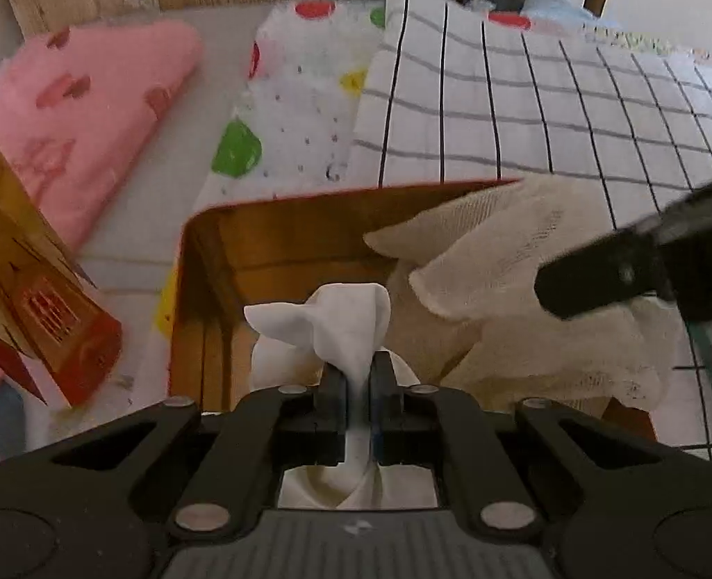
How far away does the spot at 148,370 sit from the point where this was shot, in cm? 25.7 cm
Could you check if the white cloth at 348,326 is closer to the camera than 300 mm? yes
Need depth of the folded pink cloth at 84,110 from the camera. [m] 0.343 m
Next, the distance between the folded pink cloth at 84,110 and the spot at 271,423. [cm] 35.4 cm
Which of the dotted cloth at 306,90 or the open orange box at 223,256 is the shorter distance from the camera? the open orange box
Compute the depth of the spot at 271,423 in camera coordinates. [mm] 91 mm
